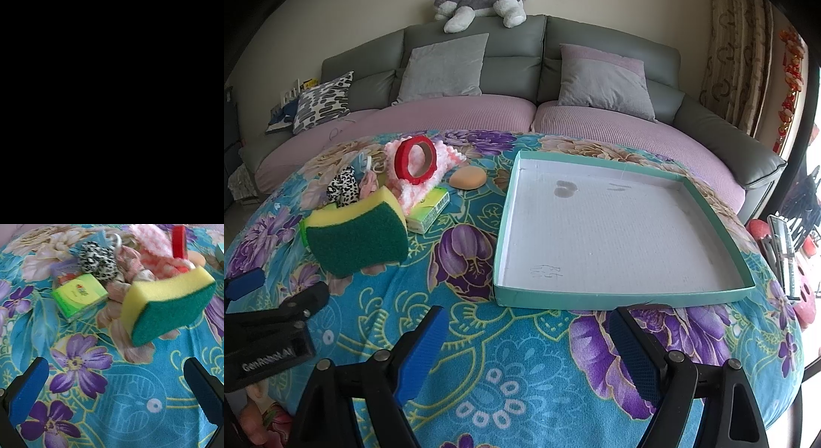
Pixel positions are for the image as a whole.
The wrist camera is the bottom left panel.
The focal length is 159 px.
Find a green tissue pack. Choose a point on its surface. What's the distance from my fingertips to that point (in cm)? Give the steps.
Where the fingertips would meet: pixel (114, 354), depth ≈ 13.1 cm
Green tissue pack: pixel (79, 295), depth ≈ 19.5 cm
Forward = object depth - fingertip depth = 19.5 - 13.1 = 6.4 cm
Right of the fingertips ≈ -4.4 cm
Down from the fingertips ≈ -5.7 cm
Total distance = √(forward² + right² + down²) = √(6.4² + (-4.4)² + (-5.7)²) = 9.6 cm
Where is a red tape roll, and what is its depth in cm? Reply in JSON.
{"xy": [179, 242], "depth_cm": 17.5}
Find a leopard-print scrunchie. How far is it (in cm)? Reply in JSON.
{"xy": [99, 261], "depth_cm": 20.6}
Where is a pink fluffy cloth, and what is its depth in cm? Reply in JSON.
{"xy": [152, 244], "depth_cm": 22.0}
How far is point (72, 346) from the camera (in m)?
0.176
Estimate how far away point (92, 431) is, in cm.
11.4
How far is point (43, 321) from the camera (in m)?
0.200
